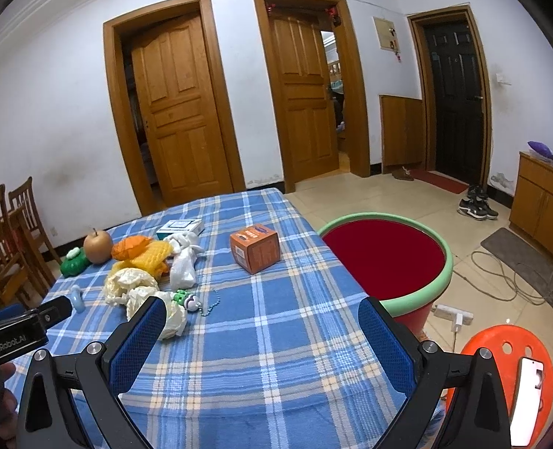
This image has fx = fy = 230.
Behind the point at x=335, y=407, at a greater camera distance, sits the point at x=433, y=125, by 2.01 m.
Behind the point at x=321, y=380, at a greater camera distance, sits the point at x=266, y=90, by 1.54 m.
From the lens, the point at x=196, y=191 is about 2.19 m away.
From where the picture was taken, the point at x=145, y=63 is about 1.55 m away.
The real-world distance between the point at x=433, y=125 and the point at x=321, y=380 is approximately 3.07 m.
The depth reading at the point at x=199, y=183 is 2.15 m.
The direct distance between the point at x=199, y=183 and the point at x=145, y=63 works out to 1.44 m.
